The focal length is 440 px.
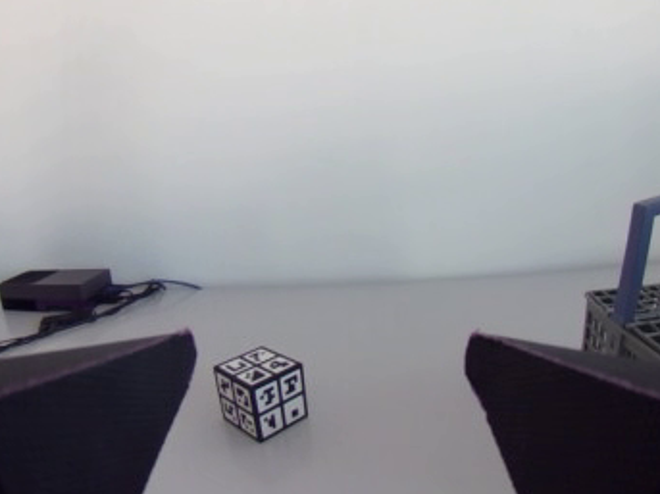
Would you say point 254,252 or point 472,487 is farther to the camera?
point 254,252

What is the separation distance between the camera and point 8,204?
0.86 metres

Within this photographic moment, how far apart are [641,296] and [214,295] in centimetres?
68.9

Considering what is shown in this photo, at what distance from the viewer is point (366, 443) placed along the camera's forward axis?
356 mm

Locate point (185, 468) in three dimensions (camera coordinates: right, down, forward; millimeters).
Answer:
(-123, 191, 326)

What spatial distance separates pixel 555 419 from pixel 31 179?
1.08 m

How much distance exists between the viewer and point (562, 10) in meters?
0.67

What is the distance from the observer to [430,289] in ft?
2.44

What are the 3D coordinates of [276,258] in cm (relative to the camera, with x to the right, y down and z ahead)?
(-10.3, 2.2, 82.9)

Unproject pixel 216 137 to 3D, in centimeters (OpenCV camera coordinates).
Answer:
(-21.5, -20.7, 78.7)

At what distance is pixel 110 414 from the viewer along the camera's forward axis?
65mm

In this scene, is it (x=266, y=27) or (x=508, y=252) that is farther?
(x=508, y=252)

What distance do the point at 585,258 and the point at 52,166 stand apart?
3.806 feet

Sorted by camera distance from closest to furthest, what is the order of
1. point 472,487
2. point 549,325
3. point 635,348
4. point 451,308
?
point 635,348, point 472,487, point 549,325, point 451,308

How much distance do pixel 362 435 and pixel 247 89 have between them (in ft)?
2.08

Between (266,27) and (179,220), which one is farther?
(179,220)

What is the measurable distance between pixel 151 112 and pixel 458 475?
802 mm

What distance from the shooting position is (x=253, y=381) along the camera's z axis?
360mm

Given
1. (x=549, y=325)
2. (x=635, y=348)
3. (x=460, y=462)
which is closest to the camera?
(x=635, y=348)

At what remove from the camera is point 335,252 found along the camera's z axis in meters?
0.82

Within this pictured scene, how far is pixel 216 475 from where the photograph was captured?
1.045 ft

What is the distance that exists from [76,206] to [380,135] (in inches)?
26.12

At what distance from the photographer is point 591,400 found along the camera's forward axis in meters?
0.06
